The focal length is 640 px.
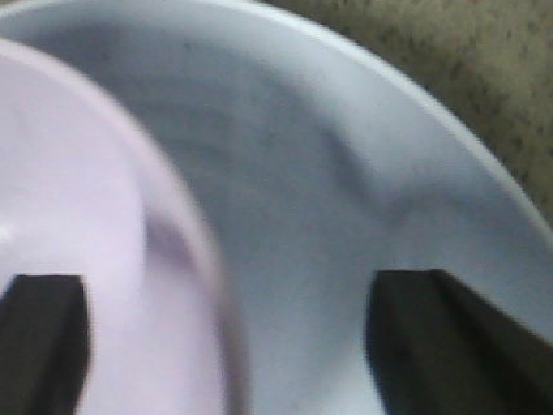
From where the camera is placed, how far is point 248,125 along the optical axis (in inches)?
6.39

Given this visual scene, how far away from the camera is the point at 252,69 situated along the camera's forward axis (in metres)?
0.153

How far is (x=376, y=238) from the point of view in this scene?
155 millimetres

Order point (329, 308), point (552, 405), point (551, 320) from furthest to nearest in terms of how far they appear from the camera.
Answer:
1. point (329, 308)
2. point (551, 320)
3. point (552, 405)

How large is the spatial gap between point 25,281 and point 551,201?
11.8 cm

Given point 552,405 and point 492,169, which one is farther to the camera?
point 492,169

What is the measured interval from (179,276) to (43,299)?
0.035 meters

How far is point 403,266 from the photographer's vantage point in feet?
0.501

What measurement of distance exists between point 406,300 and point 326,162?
0.197 feet

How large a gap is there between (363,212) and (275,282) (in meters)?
0.029

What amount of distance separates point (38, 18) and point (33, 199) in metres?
0.044

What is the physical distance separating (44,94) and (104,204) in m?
0.037

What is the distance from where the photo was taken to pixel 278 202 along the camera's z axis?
16.5 centimetres

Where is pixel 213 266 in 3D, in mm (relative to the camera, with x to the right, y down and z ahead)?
(-10, 9, 103)

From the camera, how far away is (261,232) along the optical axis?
6.55 inches

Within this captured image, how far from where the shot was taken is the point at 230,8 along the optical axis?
0.472 ft

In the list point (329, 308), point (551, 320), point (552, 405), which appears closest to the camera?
point (552, 405)

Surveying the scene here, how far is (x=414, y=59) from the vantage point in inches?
6.57

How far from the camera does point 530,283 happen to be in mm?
137

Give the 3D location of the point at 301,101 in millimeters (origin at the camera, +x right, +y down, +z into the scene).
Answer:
(6, -25, 152)

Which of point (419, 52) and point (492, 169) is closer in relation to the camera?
point (492, 169)

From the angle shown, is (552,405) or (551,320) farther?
(551,320)

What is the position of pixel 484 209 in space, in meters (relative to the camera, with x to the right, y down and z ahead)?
(0.043, 0.000, 0.139)
